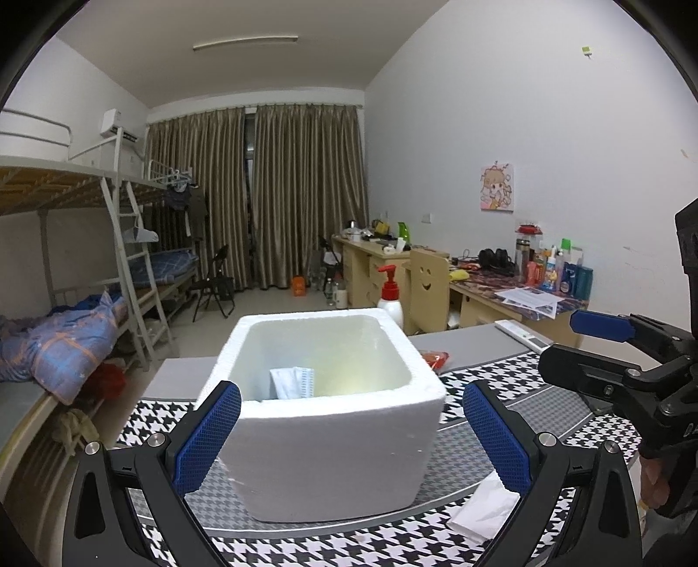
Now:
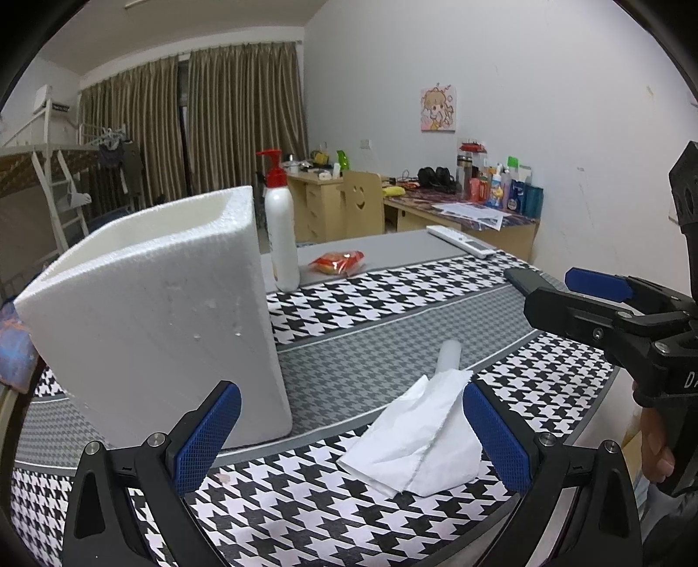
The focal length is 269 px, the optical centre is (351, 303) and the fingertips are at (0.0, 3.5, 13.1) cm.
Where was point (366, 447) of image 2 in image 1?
[470, 512]
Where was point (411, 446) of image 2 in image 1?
[499, 510]
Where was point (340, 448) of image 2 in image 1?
[446, 514]
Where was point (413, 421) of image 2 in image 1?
[501, 495]
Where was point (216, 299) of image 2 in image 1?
[416, 433]
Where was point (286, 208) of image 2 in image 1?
[399, 317]
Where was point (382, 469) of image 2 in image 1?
[481, 525]
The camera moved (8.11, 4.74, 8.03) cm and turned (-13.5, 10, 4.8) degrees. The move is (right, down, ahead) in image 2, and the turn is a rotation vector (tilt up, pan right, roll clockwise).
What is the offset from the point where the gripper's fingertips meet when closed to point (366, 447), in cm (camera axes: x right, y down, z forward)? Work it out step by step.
Same point in image 1: (470, 512)
Lens distortion: too large to triangulate
Depth ≈ 15.7 cm
Right of the camera ≈ 1.0 cm
Down from the camera ≈ 9.3 cm
From the fingertips = (right, down, depth) − fingertips = (1.0, 9.3, 15.7) − (0.0, 3.5, 13.1) = (1.0, 5.8, 2.6) cm
Would the fingertips close on that exact spot? no
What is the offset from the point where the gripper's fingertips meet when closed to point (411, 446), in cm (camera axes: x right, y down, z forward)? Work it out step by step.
Same point in image 1: (499, 510)
Lens distortion: too large to triangulate
Depth ≈ 15.0 cm
Right of the camera ≈ 3.8 cm
Down from the camera ≈ 9.0 cm
From the fingertips = (right, down, depth) − fingertips = (3.8, 9.0, 15.0) − (0.0, 3.5, 13.1) = (3.8, 5.5, 1.9) cm
Would the fingertips close on that exact spot? no
